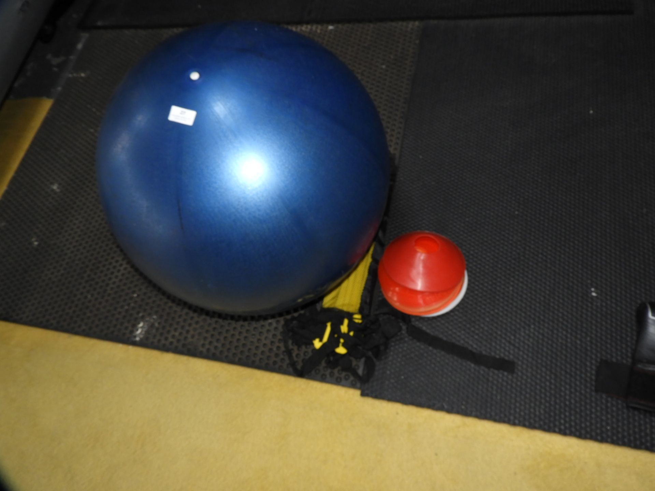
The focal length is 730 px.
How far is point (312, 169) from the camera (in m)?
1.457
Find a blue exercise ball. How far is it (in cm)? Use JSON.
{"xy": [244, 167], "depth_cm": 142.5}
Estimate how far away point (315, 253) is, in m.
1.519
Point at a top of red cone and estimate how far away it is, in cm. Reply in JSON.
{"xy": [424, 262], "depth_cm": 172.5}
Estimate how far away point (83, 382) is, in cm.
191.0
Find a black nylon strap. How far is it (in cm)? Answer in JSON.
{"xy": [460, 351], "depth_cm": 179.2}
